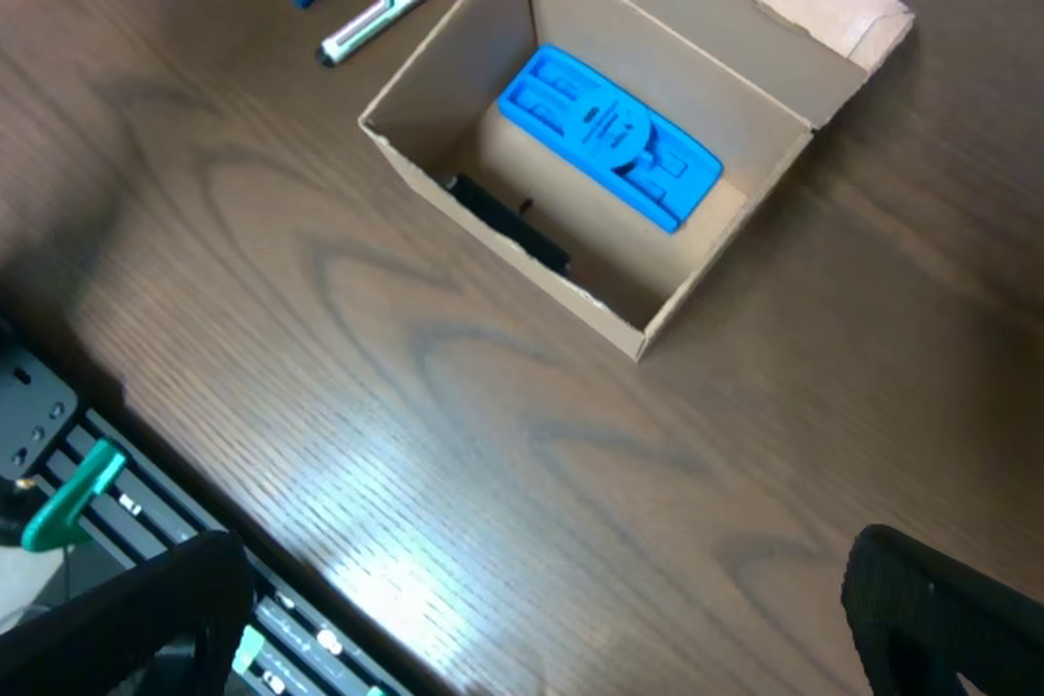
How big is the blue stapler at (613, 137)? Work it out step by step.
True size ≈ 14.3 cm
Opposite edges: (520, 71), (700, 199)
Size in the image = √((700 − 520)² + (199 − 71)²) = 221 px
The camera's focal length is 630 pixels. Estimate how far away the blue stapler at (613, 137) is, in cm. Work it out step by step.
Distance from the camera = focal length × true size ÷ size in the image = 630 × 14.3 ÷ 221 = 40.8 cm
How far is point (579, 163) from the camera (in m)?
0.395
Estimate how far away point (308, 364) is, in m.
0.416
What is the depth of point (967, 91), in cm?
40.2
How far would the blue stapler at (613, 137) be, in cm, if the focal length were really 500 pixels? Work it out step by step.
Distance from the camera = focal length × true size ÷ size in the image = 500 × 14.3 ÷ 221 = 32.4 cm
